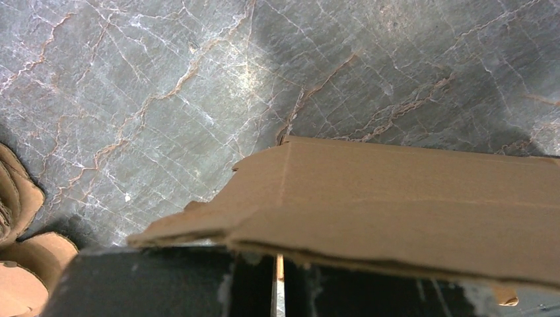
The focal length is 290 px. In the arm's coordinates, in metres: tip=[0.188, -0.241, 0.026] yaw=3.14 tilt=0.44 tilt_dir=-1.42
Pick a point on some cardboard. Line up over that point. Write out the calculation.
Cardboard: at (24, 295)
Going straight down, the gripper lands at: (283, 177)
Error right in the image ≈ -0.188 m
Error up in the image ≈ -0.095 m
Image right, in the arm's axes = (cos(yaw), sin(yaw)) = (cos(3.14), sin(3.14)) = (-1.000, 0.002)
Image up, in the arm's axes = (-sin(yaw), cos(yaw)) = (-0.002, -1.000)
Move = error right · image right + error up · image up = -0.188 · (-1.000, 0.002) + (-0.095) · (-0.002, -1.000) = (0.188, 0.095) m
Goal = tip + move = (0.188, -0.241) + (0.188, 0.095) = (0.376, -0.146) m
Distance to move = √(0.188² + 0.095²) = 0.211 m
Already lined up (within 0.02 m)? 0.211 ≥ 0.02, so no
